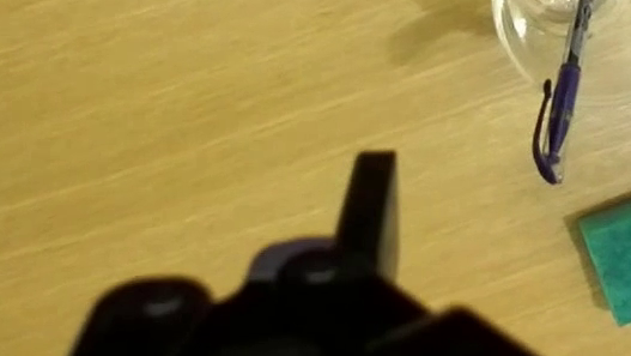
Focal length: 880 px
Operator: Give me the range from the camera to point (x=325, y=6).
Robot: 42.4cm
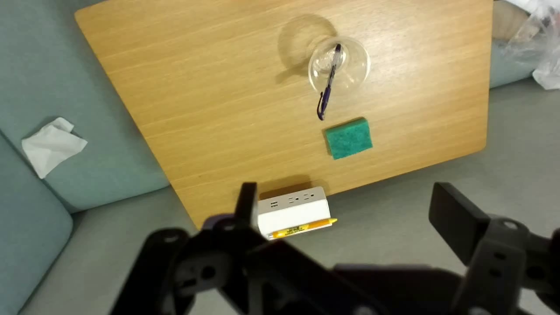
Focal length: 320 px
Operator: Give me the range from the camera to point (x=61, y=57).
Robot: 73.5cm
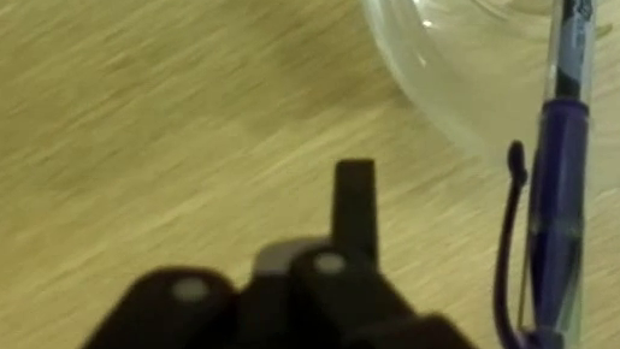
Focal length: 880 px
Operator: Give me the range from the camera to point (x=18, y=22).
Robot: 23.9cm
